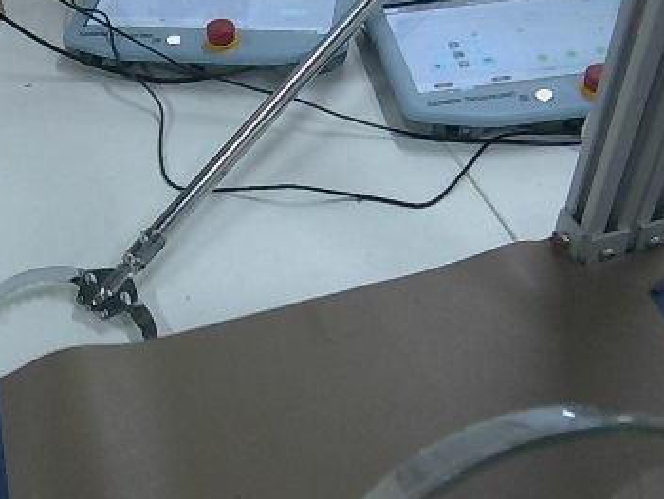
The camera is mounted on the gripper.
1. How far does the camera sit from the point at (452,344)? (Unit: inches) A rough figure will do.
~20 in
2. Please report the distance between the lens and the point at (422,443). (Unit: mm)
~473 mm
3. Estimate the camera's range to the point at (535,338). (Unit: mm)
~524 mm
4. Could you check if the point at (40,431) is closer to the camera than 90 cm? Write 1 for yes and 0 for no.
1
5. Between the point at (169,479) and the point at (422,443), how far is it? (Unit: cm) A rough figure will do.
~13 cm
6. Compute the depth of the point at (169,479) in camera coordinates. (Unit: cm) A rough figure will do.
~45 cm
